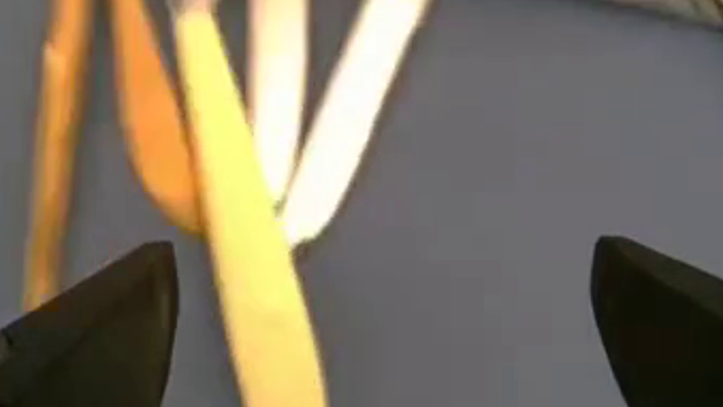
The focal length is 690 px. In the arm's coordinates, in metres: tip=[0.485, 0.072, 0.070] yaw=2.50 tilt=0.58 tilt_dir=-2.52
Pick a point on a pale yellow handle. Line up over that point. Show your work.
Pale yellow handle: at (274, 346)
Spot straight below the gripper: (303, 284)
Offset right in the picture ≈ -0.009 m
Offset up in the picture ≈ -0.014 m
Picture right, in the arm's axes = (cos(yaw), sin(yaw)) = (cos(2.50), sin(2.50)) = (-0.801, 0.598)
Picture up, in the arm's axes = (-sin(yaw), cos(yaw)) = (-0.598, -0.801)
Move = offset right × picture right + offset up × picture up = -0.009 × (-0.801, 0.598) + (-0.014) × (-0.598, -0.801) = (0.016, 0.006) m
New position = tip + move = (0.485, 0.072) + (0.016, 0.006) = (0.501, 0.078) m
Distance to move = √(0.016² + 0.006²) = 0.017 m
Already lined up (within 0.02 m)? 0.017 < 0.02, so yes
